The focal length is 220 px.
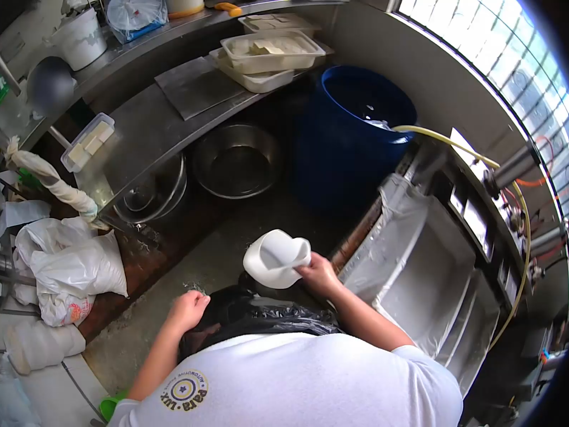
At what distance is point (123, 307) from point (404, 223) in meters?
1.811

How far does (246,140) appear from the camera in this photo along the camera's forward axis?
1425 mm

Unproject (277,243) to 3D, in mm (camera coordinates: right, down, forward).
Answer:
(-20, 90, 645)

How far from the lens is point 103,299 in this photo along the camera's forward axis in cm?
102.5

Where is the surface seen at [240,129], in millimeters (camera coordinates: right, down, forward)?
(-283, -560, 1363)

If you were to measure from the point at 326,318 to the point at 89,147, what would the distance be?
3.813ft

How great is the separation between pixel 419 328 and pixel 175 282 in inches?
56.10

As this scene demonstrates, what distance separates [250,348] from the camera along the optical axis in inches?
9.78

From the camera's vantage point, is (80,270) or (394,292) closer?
(394,292)

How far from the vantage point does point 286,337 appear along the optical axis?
0.931 feet

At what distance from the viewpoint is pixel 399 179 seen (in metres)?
0.841

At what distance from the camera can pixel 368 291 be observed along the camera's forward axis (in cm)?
59.8

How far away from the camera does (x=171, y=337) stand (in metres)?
0.378

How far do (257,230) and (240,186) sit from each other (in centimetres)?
36.7

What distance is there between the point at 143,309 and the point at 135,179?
1050 mm

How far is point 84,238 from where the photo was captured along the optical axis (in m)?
0.946

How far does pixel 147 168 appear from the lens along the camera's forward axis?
0.724m

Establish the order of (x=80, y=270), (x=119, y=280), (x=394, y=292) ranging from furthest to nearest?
(x=119, y=280), (x=80, y=270), (x=394, y=292)

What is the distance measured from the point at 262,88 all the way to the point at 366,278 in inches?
33.46

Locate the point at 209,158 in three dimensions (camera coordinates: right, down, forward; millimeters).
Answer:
(-513, -384, 1434)

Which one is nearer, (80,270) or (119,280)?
(80,270)

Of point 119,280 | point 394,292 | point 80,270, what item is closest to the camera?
point 394,292
